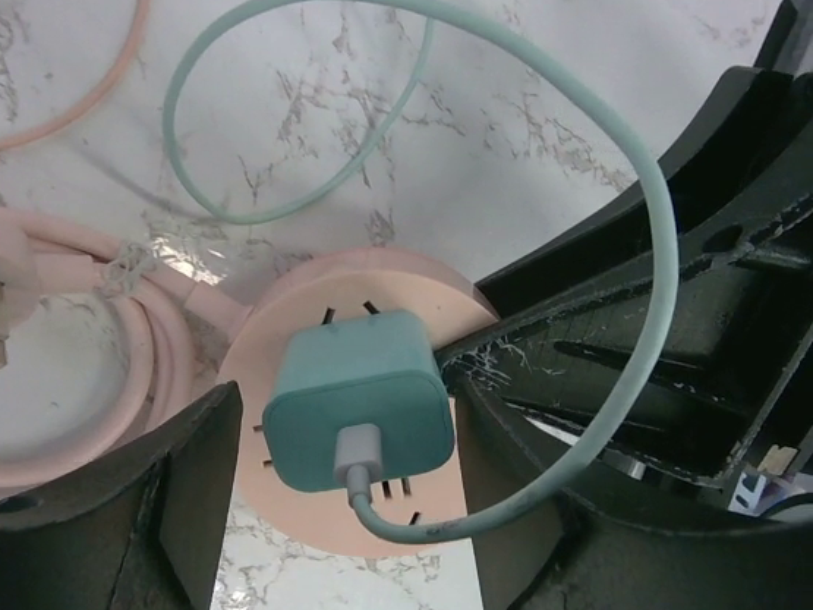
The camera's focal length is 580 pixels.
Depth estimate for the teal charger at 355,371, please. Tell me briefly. Somewhere near 13.2 centimetres.
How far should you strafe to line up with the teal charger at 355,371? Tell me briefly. 0.2 centimetres right.
